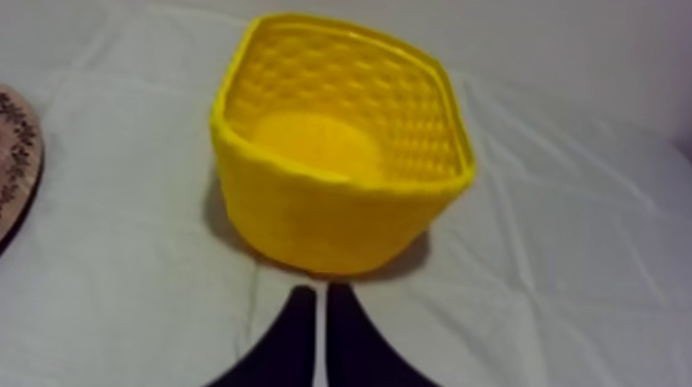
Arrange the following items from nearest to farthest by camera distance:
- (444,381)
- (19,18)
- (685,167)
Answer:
(444,381) < (19,18) < (685,167)

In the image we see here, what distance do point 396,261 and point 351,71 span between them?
0.628 ft

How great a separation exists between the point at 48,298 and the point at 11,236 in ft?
0.215

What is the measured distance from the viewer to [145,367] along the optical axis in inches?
10.57

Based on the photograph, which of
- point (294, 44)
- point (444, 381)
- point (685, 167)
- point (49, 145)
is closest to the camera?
point (444, 381)

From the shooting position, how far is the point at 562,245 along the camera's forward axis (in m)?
0.453

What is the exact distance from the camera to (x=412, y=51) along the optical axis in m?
0.438

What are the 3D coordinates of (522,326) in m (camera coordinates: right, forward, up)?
(0.145, 0.369, -0.109)

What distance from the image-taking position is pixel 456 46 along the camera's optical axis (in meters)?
0.653

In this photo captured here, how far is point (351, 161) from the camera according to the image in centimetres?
45.4

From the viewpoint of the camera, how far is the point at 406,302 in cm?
35.9

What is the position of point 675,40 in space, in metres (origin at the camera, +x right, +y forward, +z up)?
(0.540, 0.633, 0.249)

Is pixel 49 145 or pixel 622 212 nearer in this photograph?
pixel 49 145

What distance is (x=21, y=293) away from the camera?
0.272 metres

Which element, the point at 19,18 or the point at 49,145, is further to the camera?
the point at 19,18

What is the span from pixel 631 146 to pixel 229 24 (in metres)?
0.621

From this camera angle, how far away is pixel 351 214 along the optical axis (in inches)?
11.48

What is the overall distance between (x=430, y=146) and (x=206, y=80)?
0.249m

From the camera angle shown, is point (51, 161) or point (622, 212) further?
point (622, 212)

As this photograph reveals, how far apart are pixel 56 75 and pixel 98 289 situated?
27.3 centimetres

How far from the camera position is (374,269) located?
1.181 ft

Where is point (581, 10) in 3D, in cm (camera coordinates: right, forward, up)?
(34.5, 61.3, 26.6)

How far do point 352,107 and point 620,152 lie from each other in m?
0.431
